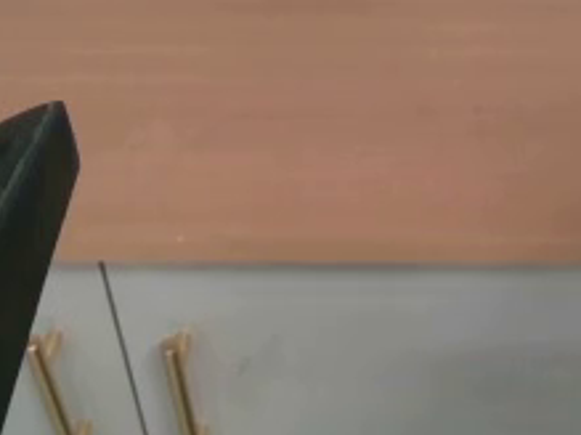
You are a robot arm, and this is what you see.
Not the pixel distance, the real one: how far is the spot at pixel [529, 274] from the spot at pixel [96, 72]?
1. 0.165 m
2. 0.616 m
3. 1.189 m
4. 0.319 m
4.
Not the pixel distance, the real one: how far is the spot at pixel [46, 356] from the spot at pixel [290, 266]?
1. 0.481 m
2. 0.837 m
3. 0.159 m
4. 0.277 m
3.
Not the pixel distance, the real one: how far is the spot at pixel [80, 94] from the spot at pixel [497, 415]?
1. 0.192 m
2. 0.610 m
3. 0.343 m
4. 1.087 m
3.
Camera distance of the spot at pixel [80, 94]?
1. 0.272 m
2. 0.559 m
2.
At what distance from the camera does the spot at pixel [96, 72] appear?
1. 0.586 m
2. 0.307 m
1.
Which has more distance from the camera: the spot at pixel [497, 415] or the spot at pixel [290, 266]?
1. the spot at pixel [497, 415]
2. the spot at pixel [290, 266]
1.
